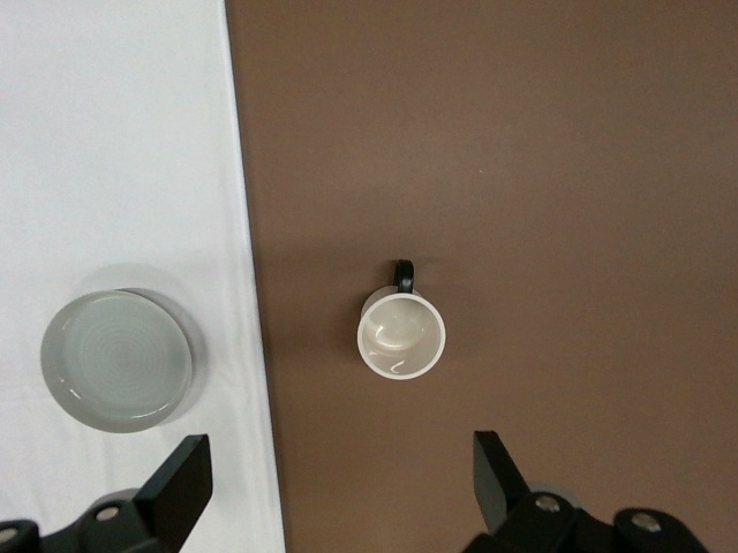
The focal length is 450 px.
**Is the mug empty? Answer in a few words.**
Yes, it's empty.

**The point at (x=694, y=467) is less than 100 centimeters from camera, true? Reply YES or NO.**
YES.

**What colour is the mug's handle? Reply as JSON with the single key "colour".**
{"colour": "black"}

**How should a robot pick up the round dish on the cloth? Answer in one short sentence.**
Grip it gently by the rim and keep it level as you lift.

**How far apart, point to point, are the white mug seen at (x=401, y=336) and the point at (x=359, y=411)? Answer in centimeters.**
11.6

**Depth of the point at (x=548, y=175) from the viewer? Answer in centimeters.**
54.0

